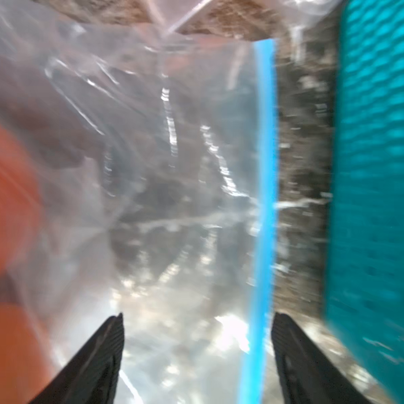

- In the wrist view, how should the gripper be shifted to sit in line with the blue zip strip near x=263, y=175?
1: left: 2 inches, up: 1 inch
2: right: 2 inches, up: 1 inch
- 2
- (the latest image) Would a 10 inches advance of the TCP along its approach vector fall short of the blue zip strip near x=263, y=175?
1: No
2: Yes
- 1
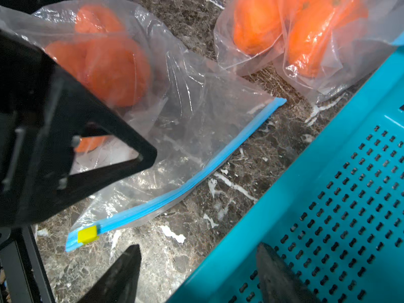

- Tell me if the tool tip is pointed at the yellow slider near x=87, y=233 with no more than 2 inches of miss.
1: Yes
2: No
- 2
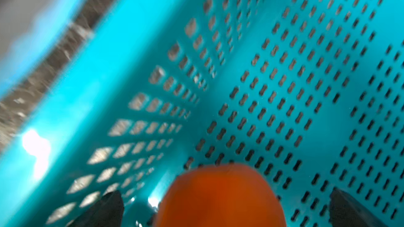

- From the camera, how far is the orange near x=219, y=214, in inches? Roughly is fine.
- 4 inches
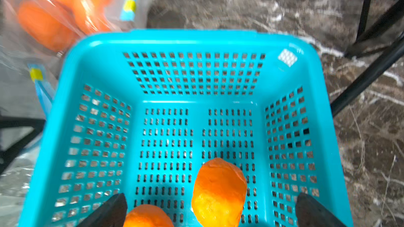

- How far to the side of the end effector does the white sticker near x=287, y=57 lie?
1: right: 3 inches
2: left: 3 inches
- 1
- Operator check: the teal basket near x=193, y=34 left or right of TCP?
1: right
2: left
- 2
